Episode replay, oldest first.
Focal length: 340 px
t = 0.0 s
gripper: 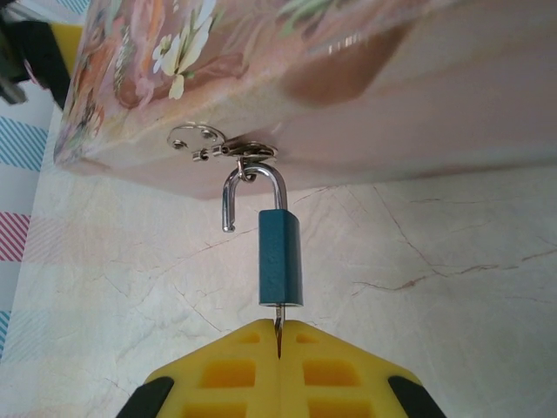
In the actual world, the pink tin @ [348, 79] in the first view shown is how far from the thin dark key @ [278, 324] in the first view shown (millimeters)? approx. 60mm
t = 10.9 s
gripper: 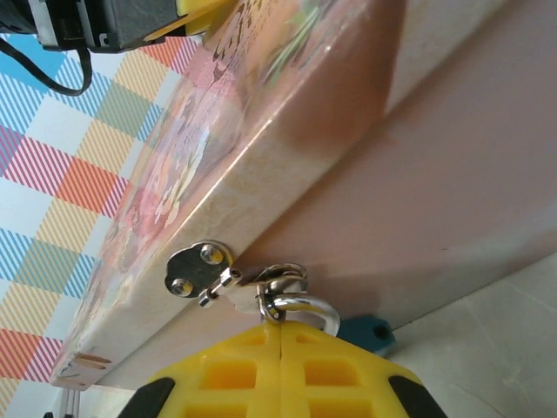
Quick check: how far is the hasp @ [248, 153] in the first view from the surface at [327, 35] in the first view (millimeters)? approx. 56mm
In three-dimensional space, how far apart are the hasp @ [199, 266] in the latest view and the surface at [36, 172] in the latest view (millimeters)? approx. 722mm
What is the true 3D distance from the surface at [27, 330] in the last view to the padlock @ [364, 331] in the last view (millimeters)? approx. 768mm
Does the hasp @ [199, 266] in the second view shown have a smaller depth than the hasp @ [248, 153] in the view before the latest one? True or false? true
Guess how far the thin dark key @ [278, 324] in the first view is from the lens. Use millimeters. approx. 86mm
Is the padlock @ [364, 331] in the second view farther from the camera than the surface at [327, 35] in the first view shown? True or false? true
